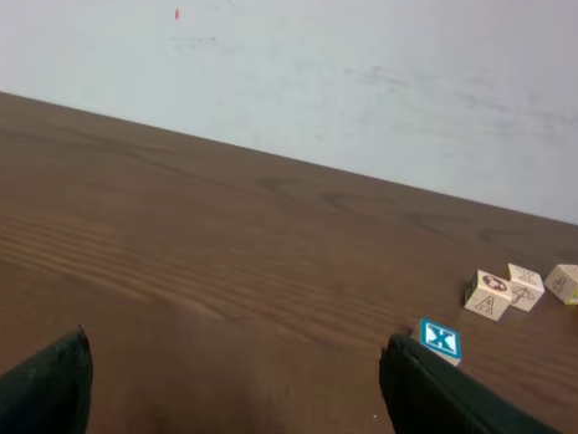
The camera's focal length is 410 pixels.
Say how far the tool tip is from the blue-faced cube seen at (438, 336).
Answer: 26.5 cm.
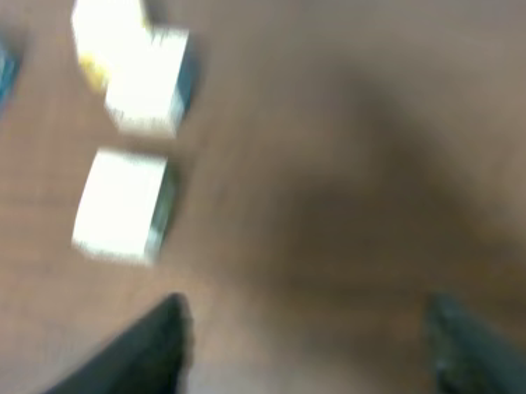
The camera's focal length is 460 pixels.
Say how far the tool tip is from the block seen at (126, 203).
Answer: 13.0 cm.
